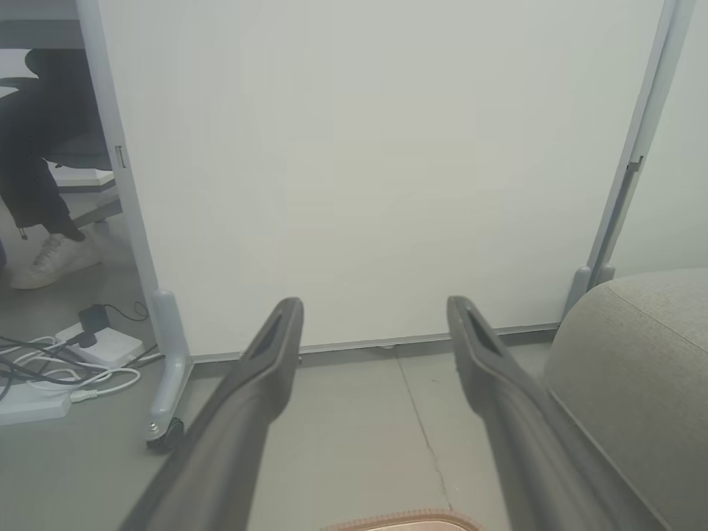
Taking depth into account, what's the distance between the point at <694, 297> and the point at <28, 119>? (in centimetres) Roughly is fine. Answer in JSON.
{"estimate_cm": 158}
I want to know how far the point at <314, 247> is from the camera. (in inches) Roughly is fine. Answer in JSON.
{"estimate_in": 28}
